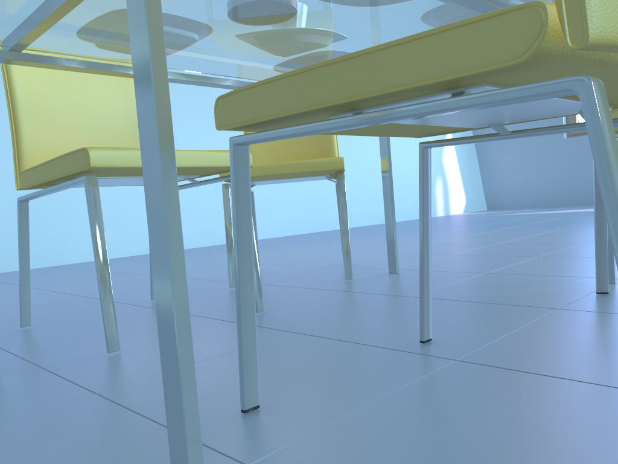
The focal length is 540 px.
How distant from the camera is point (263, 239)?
4.09 m

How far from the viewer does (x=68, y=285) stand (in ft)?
6.94

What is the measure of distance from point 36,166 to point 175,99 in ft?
8.77

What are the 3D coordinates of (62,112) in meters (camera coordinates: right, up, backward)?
(-0.61, 0.29, -1.32)

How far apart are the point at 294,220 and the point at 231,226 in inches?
106

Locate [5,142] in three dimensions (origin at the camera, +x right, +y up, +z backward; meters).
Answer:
(-1.69, 0.50, -2.98)

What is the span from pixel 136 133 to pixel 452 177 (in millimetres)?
4905

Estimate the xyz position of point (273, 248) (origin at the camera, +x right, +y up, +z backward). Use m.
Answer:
(-0.21, -0.10, -3.14)

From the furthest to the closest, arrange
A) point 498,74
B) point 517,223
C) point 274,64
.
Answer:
point 517,223, point 274,64, point 498,74

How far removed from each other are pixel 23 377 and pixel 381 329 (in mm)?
619

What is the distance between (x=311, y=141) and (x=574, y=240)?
47.3 inches

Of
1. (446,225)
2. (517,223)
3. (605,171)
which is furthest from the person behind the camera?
(446,225)

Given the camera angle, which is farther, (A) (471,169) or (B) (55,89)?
(A) (471,169)

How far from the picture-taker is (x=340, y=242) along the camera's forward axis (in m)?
3.19

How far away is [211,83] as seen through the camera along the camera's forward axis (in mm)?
1230

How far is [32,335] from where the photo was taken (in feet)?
3.98

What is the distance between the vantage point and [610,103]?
597 mm

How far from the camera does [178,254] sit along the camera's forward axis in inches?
17.7

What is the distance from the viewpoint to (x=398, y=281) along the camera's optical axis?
61.0 inches

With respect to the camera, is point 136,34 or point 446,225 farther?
point 446,225

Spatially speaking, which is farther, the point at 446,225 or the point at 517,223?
the point at 446,225

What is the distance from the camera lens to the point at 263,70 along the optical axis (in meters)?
1.31

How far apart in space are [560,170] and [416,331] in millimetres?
5383
